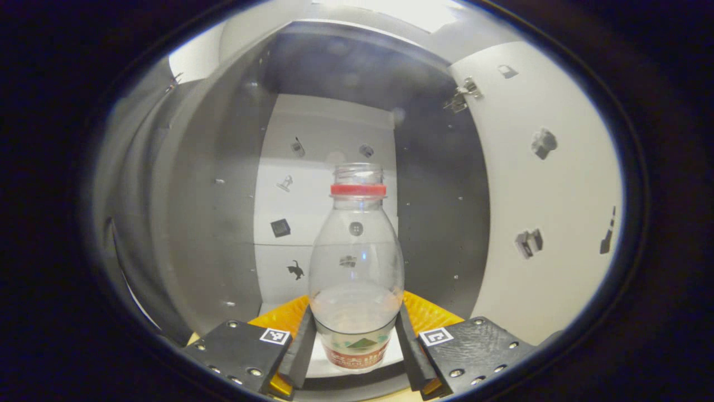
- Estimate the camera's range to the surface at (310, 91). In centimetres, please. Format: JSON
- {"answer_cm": 39.0}
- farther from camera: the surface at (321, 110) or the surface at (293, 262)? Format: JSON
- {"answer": "surface at (321, 110)"}
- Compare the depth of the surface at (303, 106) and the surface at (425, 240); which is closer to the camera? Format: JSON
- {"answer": "surface at (425, 240)"}
